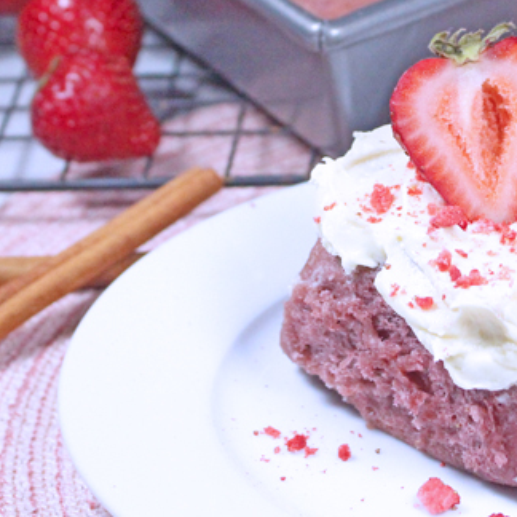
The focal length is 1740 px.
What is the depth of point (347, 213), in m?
0.36
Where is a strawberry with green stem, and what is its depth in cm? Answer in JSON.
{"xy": [93, 110], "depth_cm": 45.4}
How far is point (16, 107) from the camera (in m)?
0.50
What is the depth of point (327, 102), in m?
0.45
